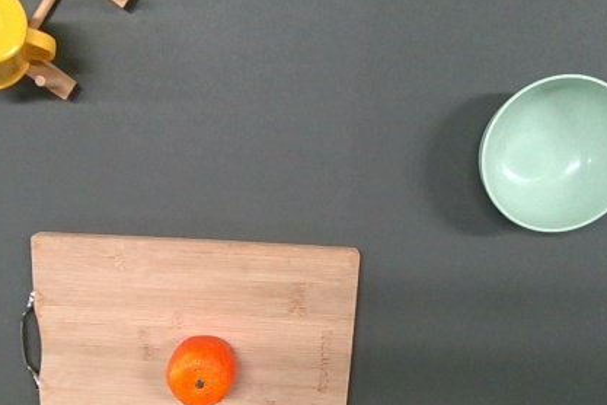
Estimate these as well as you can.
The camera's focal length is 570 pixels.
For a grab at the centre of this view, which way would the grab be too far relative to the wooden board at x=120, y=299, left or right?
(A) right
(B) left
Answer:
(A)
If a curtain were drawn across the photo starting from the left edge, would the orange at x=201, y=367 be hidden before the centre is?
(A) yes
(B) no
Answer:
(A)
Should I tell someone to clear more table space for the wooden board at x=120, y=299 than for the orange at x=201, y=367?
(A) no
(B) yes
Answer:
(B)
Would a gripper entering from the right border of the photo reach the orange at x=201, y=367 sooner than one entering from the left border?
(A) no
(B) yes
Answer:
(A)
